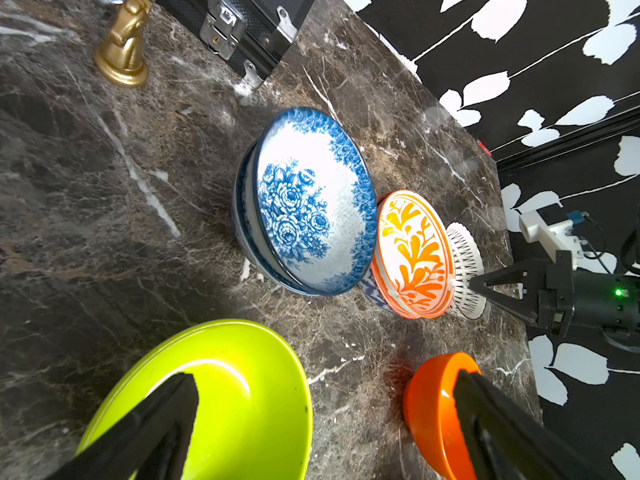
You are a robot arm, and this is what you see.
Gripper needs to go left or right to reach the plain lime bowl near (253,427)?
left
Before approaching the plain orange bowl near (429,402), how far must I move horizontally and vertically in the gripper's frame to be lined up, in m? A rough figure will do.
right 0.10 metres; down 0.16 metres
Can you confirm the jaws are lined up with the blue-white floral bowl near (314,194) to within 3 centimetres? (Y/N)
Y
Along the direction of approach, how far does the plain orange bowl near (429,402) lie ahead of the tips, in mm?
94 millimetres
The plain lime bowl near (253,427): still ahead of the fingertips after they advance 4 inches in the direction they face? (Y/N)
N
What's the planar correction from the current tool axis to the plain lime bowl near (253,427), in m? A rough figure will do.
left 0.05 metres; down 0.10 metres
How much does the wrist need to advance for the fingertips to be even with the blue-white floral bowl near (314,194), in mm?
158 millimetres
